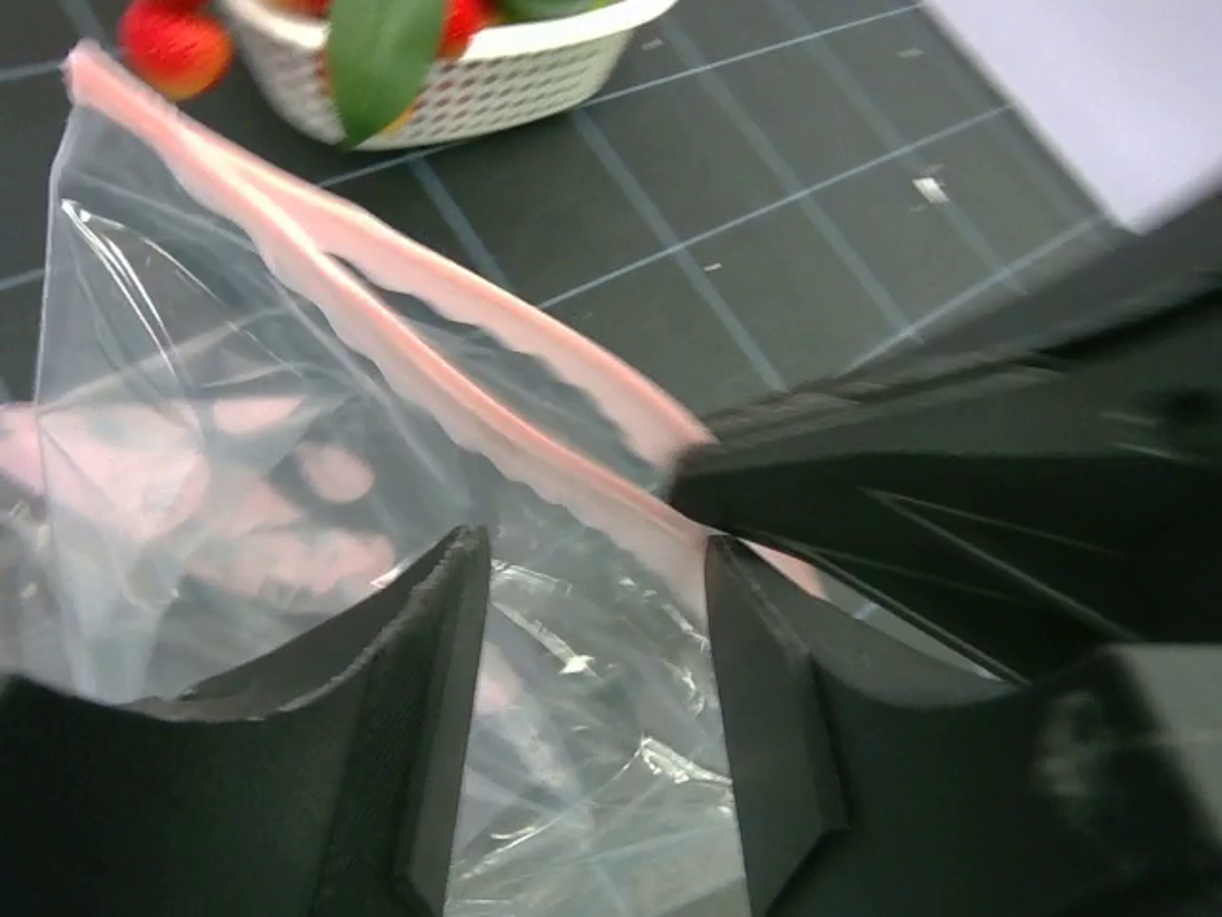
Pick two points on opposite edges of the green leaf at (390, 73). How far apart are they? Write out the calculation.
True span ≈ 3.5 cm
Edge pixels: (329, 73), (426, 73)
Span in pixels = 426 − 329 = 97 px
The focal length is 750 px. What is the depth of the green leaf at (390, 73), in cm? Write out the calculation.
Depth = focal length × true span ÷ span in pixels = 750 × 3.5 ÷ 97 = 27.1 cm
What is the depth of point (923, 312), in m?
0.458
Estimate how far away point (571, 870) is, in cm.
29.1
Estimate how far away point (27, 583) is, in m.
0.274
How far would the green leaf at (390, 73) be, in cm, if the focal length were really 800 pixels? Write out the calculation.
Depth = focal length × true span ÷ span in pixels = 800 × 3.5 ÷ 97 = 28.9 cm
